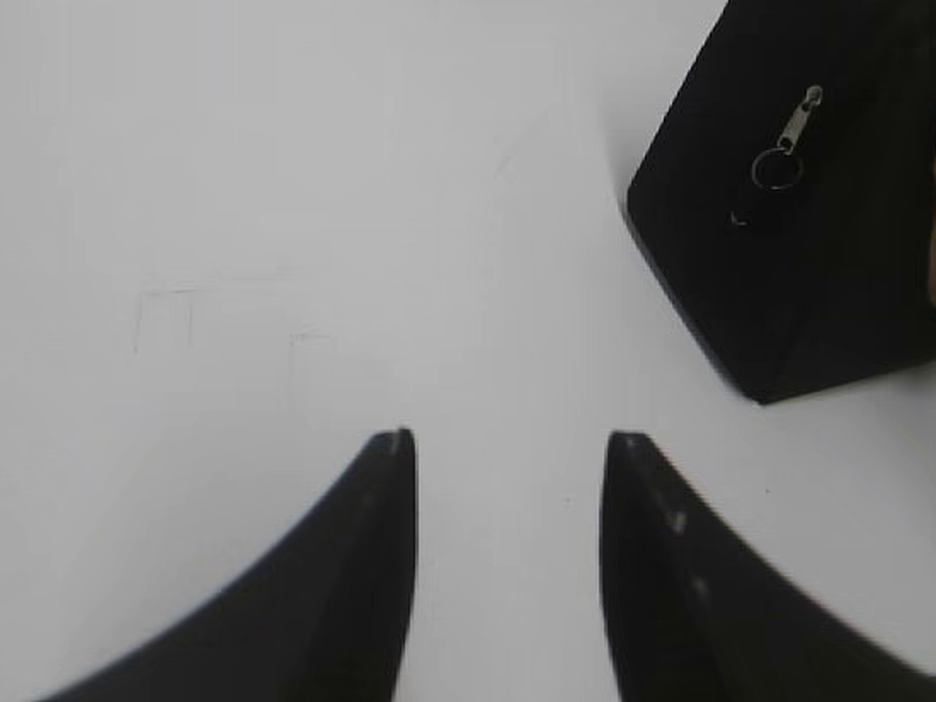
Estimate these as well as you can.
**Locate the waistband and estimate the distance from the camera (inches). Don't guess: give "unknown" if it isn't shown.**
unknown

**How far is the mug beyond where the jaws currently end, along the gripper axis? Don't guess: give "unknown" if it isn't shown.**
unknown

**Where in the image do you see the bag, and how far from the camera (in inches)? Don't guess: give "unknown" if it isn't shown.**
<834, 225>, 14.3 inches

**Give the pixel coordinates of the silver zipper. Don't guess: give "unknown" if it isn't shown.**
<792, 132>

